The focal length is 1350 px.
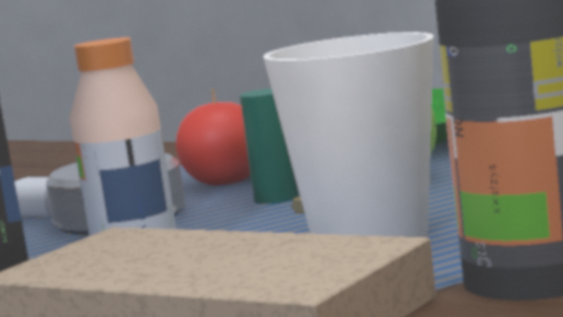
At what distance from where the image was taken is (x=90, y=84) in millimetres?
716

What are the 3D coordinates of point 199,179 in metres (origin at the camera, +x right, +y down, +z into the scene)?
(-0.056, 0.014, 0.921)

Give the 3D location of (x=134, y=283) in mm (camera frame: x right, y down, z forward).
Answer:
(-65, 55, 596)

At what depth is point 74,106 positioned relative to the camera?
723 mm

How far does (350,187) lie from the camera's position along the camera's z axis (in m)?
0.699

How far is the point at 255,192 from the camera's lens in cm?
85.9

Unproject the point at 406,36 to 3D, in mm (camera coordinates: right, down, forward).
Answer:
(68, -67, 746)

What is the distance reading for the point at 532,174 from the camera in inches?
22.83

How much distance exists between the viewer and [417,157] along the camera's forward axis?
27.83 inches

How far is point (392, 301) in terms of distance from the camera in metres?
0.580

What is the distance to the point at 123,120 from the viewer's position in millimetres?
711

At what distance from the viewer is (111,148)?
713 mm
